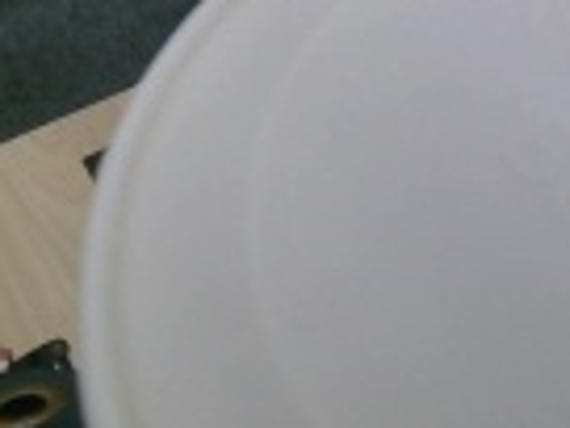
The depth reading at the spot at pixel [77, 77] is 5.0 ft.
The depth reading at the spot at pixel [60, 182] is 1.9 ft.
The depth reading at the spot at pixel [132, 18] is 5.2 ft.
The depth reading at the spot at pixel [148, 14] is 5.2 ft.
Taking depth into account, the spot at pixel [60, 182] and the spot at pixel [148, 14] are 3.4 ft apart.
